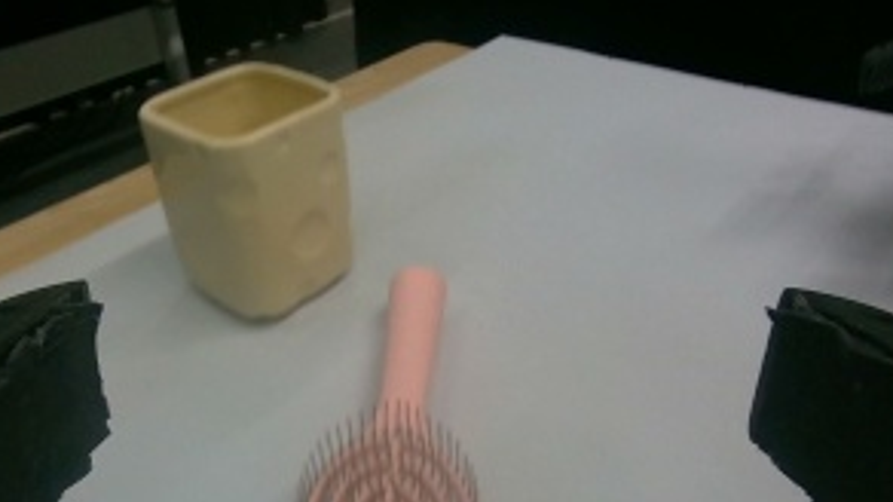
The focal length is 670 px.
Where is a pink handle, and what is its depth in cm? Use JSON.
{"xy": [420, 283], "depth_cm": 34.3}
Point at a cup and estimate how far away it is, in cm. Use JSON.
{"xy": [243, 139], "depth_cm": 29.8}
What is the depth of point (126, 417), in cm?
32.1
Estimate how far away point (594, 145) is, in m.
0.502
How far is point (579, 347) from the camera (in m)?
0.339
